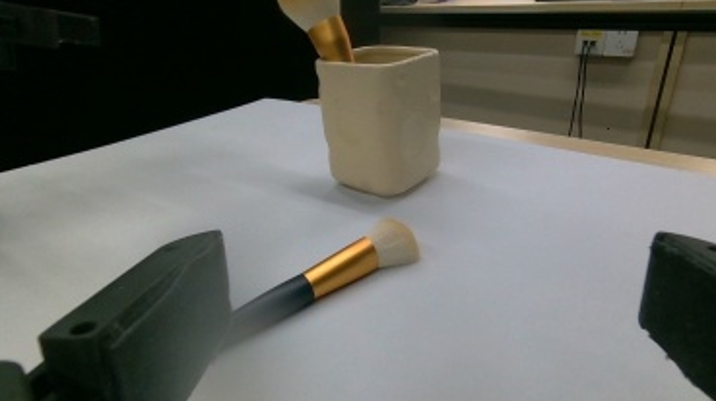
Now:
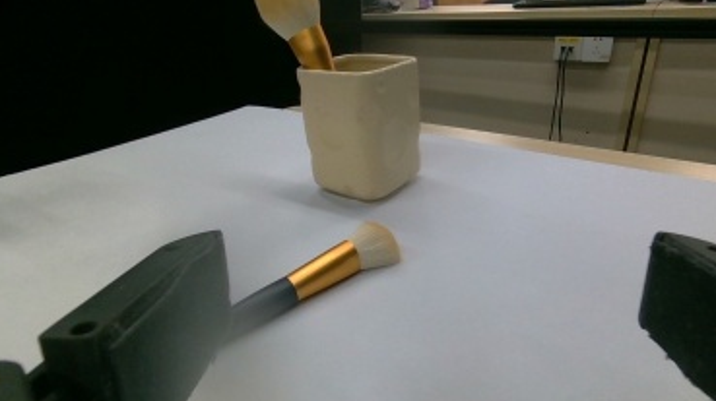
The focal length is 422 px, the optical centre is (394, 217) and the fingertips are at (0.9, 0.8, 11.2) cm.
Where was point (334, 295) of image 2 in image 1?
[351, 293]
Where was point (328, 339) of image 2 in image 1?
[344, 340]
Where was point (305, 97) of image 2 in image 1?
[324, 90]
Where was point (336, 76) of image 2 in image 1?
[356, 68]
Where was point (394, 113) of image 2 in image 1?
[415, 107]
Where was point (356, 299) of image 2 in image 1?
[373, 298]
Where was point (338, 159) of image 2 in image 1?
[356, 154]
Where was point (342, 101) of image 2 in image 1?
[361, 94]
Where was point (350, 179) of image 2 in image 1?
[368, 174]
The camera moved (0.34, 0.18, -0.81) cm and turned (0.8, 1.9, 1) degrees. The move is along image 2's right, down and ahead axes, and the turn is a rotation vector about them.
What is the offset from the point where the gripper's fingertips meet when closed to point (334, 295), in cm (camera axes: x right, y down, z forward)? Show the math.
Match in image 1: (351, 293)
Lens distortion: small
Without the rotation = (351, 293) rotated by (-0.8, -1.9, -1) degrees = (338, 300)
Shift in y = 300 - 295 = 5 px, too small to triangulate
Estimated depth ≈ 26.1 cm
Right of the camera = (x - centre x) * depth / focal length = (334 - 394) * 26.1 / 422 = -3.7 cm
Down from the camera = (y - centre y) * depth / focal length = (295 - 217) * 26.1 / 422 = 4.8 cm
From the fingertips = (right, down, depth) - fingertips = (-3.7, 4.8, 26.1) - (0.9, 0.8, 11.2) = (-4.6, 4.0, 14.9) cm
Between the fingers? no
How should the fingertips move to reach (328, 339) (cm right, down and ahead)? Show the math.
Match in image 1: (344, 340)
Lens distortion: small
Without the rotation = (344, 340) rotated by (-0.8, -1.9, -1) degrees = (332, 348)
Shift in y = 348 - 339 = 9 px, too small to triangulate
Estimated depth ≈ 22.8 cm
Right of the camera = (x - centre x) * depth / focal length = (328 - 394) * 22.8 / 422 = -3.6 cm
Down from the camera = (y - centre y) * depth / focal length = (339 - 217) * 22.8 / 422 = 6.6 cm
From the fingertips = (right, down, depth) - fingertips = (-3.6, 6.6, 22.8) - (0.9, 0.8, 11.2) = (-4.5, 5.8, 11.6) cm
Between the fingers? no
